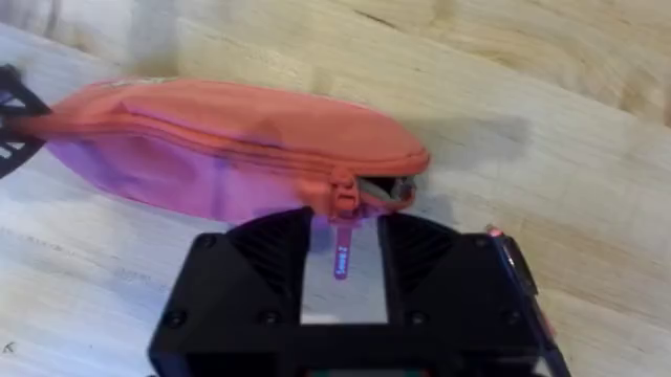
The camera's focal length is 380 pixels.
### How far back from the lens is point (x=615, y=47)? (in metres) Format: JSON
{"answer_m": 0.269}

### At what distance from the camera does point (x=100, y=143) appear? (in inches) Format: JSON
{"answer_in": 7.5}

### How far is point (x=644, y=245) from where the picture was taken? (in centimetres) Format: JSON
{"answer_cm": 28.1}

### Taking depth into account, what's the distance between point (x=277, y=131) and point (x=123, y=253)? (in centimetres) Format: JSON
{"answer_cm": 16.2}

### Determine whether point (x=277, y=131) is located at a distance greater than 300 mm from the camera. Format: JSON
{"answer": false}

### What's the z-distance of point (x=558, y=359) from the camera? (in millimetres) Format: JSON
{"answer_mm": 280}

